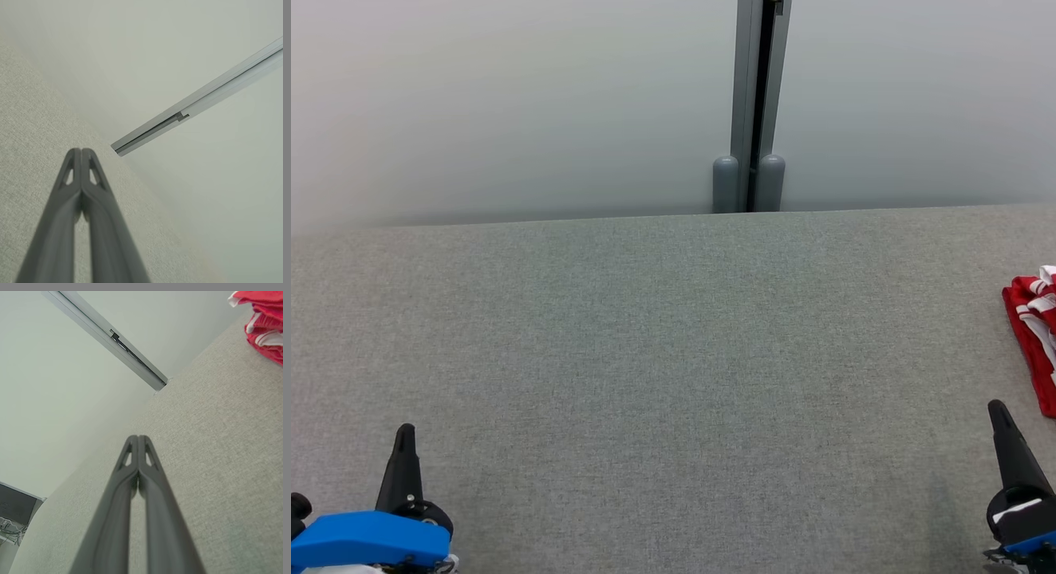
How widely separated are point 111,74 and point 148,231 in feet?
1.559

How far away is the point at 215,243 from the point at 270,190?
0.337 meters

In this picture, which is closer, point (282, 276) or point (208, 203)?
point (208, 203)

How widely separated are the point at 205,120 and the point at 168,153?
162 millimetres

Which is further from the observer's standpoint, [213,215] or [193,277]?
[213,215]

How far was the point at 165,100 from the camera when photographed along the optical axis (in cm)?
73.5

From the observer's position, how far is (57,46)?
0.630 meters

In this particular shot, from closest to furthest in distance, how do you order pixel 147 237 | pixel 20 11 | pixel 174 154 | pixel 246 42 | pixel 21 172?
1. pixel 21 172
2. pixel 147 237
3. pixel 20 11
4. pixel 246 42
5. pixel 174 154

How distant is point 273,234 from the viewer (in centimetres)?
104.6

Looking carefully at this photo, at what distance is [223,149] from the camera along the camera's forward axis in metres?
0.835

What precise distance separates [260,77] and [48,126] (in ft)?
2.105

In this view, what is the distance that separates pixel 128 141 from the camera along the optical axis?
805 millimetres

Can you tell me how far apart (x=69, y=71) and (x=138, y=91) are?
0.723 ft

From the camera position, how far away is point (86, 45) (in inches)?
25.06

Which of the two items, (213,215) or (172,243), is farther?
(213,215)

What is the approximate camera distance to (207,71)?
2.300 feet

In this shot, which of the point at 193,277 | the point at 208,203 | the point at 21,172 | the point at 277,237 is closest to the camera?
the point at 21,172

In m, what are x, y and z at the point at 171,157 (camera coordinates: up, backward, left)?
(-0.058, -0.844, -0.101)

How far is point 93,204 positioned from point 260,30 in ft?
2.415

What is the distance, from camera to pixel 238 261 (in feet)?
3.716

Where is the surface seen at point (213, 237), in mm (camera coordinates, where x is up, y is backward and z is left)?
(-412, -1053, -299)

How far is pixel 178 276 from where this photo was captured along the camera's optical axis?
38.2 cm

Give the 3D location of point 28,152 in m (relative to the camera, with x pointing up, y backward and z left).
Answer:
(-0.013, -0.227, 0.122)
